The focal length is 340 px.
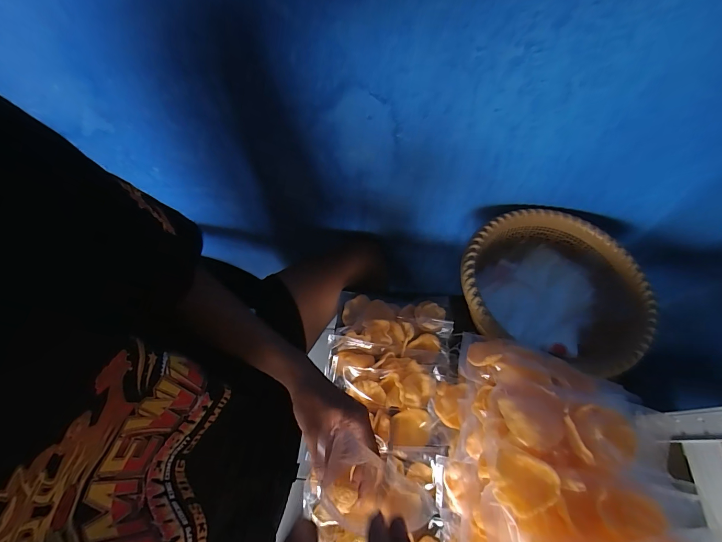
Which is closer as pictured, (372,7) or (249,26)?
(372,7)

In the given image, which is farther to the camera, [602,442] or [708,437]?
[708,437]

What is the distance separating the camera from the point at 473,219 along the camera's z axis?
0.609 m

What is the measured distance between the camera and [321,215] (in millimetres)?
635

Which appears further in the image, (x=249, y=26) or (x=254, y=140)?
(x=254, y=140)

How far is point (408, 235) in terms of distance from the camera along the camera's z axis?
2.197 feet

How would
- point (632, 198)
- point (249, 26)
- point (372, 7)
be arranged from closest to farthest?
point (372, 7) → point (249, 26) → point (632, 198)

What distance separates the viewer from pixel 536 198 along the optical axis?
0.553 meters

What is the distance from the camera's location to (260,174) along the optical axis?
553 millimetres

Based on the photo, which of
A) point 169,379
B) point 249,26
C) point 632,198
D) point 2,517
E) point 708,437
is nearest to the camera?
point 2,517

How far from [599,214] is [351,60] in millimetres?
469

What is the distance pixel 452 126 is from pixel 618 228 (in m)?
0.369

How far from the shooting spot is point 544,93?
1.270 ft

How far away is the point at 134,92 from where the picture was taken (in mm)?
437

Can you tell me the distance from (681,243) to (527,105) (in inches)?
16.79

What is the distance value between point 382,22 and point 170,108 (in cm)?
30.2

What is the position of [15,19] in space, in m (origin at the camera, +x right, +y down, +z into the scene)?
(-0.371, -0.270, 0.364)

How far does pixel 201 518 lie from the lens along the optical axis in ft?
1.013

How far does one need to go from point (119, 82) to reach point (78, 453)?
428 millimetres

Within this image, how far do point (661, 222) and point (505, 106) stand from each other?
36.2 cm

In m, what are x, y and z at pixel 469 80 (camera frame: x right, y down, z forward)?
(0.122, -0.214, 0.381)

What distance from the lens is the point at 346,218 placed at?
0.641 m

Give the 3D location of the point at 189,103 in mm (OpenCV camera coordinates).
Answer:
(-221, -216, 437)
